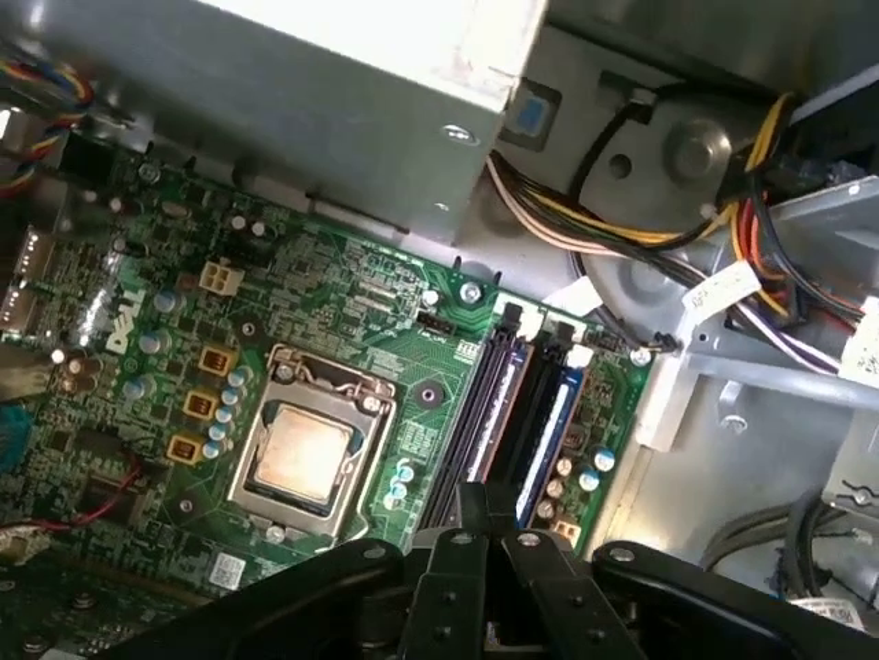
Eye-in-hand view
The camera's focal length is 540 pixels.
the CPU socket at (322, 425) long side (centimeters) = 7.0
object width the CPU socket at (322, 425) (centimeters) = 5.0
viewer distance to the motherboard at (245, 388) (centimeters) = 21.0
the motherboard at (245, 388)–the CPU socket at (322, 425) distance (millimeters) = 33
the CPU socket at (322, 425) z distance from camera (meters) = 0.210
